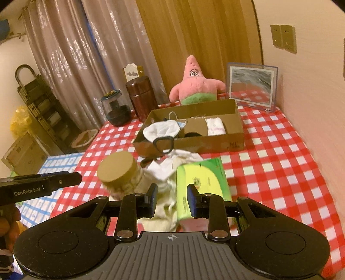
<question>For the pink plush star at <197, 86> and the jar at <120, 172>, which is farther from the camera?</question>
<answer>the pink plush star</answer>
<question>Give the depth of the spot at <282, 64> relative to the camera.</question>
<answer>0.416 meters</answer>
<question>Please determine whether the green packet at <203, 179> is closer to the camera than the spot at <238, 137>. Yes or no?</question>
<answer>yes</answer>
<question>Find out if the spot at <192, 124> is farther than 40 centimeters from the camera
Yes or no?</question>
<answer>yes</answer>
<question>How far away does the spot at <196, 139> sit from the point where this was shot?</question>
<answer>0.441 meters</answer>
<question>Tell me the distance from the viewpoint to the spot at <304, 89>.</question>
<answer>0.327 meters</answer>
